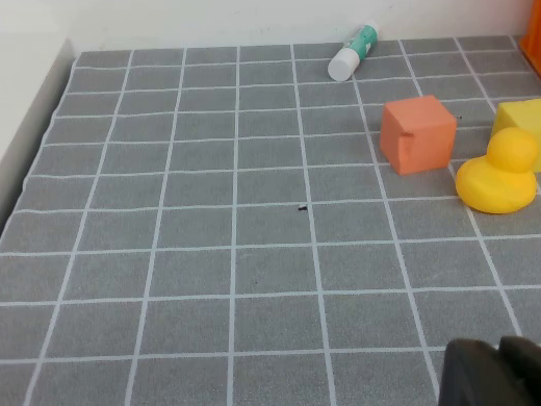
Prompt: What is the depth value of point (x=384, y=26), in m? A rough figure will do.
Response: 0.63

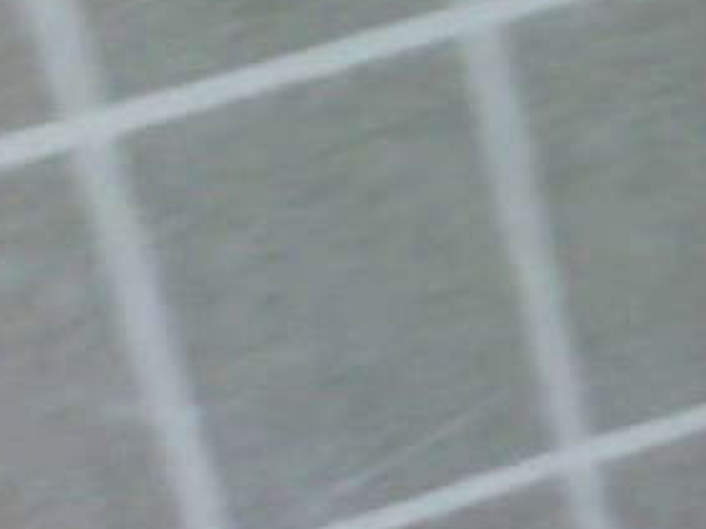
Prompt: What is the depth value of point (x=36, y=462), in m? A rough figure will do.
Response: 0.16

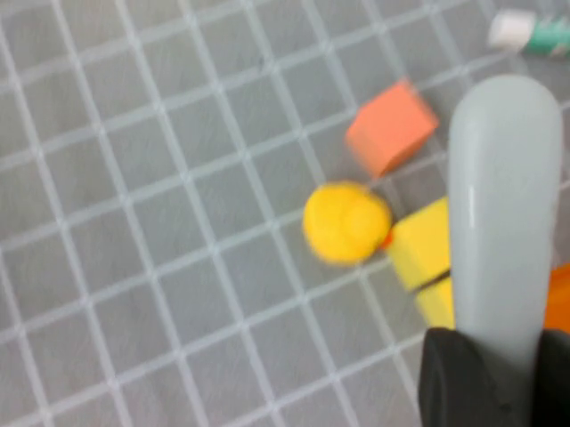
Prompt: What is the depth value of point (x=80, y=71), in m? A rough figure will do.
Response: 0.37

